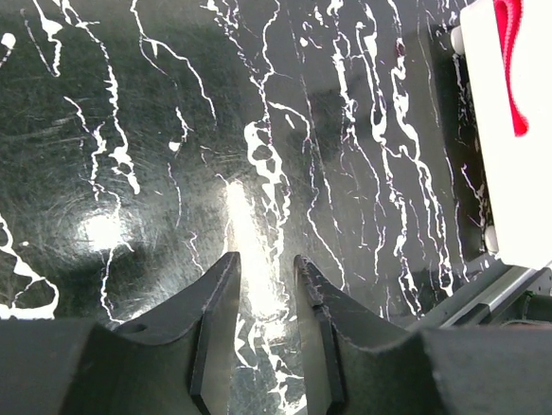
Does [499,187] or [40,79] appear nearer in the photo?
[40,79]

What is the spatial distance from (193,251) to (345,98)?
0.178 metres

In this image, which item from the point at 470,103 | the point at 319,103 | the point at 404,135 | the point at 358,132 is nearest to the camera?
the point at 319,103

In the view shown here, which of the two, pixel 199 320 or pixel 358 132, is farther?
pixel 358 132

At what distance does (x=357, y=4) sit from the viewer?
322 mm

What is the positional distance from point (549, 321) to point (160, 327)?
1.623ft

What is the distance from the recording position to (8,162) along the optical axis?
169 millimetres

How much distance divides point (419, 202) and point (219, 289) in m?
0.301

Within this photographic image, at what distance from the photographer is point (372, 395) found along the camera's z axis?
4.7cm

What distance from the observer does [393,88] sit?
0.343 m

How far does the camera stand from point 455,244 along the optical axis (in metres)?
0.392

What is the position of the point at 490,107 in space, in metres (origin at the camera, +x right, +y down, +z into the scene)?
(0.220, -0.102, 0.381)

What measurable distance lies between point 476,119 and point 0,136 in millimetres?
452

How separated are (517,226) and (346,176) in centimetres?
22.2

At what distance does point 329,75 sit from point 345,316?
0.823 feet

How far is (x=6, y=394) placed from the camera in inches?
1.16

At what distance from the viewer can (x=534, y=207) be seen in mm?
411

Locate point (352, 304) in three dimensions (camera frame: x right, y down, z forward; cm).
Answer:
(1.9, 2.5, 9.3)

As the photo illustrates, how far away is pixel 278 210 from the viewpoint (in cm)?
25.9

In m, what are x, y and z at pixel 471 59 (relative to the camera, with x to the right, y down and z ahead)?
(0.203, -0.153, 0.386)

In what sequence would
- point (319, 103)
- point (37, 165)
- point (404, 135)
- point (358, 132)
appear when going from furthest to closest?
1. point (404, 135)
2. point (358, 132)
3. point (319, 103)
4. point (37, 165)

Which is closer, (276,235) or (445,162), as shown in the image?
(276,235)

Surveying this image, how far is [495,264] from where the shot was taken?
0.446 m
